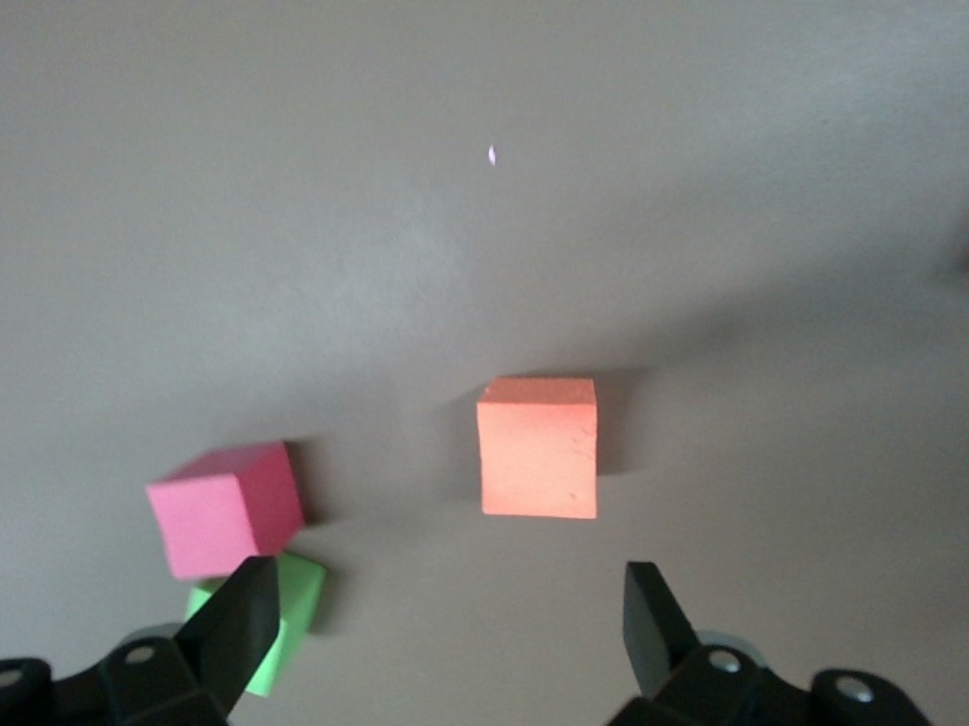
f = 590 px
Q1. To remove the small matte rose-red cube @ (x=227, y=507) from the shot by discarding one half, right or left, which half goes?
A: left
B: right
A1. A

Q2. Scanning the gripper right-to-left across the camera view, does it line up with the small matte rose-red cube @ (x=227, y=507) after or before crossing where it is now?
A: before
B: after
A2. B

